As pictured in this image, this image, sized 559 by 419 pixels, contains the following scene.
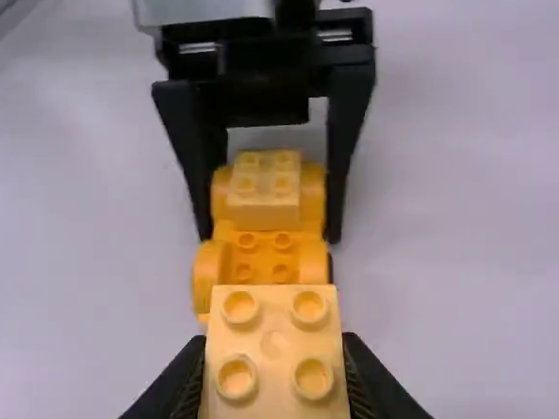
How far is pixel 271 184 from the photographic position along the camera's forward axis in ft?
0.543

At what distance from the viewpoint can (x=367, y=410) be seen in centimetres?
6.5

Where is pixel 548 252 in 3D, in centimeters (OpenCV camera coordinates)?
(13.0, 2.1, 17.8)

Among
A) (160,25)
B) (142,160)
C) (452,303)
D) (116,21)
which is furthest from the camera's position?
(116,21)

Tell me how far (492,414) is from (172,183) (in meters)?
0.198

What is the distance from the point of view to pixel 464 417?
0.136 meters

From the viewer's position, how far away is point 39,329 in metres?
0.173

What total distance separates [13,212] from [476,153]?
0.947ft

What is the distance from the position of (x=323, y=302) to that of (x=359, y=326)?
0.081 m

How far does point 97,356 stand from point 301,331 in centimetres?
12.0

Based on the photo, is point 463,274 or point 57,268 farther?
point 57,268

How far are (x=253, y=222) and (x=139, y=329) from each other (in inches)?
2.89

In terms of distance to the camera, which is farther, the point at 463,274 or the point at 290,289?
the point at 463,274

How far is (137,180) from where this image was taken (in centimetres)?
23.6

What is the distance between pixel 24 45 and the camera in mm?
386

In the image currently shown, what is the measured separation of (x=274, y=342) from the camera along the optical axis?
0.085 meters

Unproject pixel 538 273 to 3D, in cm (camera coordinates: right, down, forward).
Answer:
(12.1, 3.0, 17.2)

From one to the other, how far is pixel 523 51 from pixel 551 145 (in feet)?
0.383

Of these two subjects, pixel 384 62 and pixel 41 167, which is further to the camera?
pixel 384 62

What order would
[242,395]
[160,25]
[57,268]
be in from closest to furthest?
1. [242,395]
2. [160,25]
3. [57,268]

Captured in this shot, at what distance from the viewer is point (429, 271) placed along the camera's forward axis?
0.177 m

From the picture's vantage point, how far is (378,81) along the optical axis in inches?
11.28

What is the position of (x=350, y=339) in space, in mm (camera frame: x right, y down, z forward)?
(16, 30, 85)
